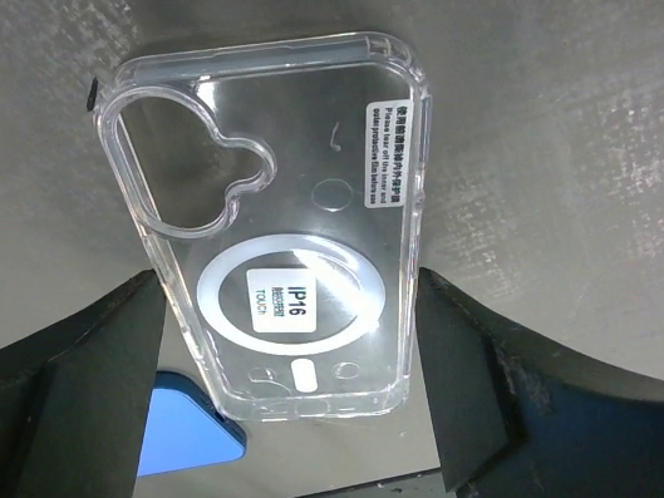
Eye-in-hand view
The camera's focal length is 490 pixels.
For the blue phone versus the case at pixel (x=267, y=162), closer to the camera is the case.
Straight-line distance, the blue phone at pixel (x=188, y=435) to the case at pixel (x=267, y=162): one hundred fifty-seven millimetres.
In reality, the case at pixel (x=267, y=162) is seventy millimetres wide.
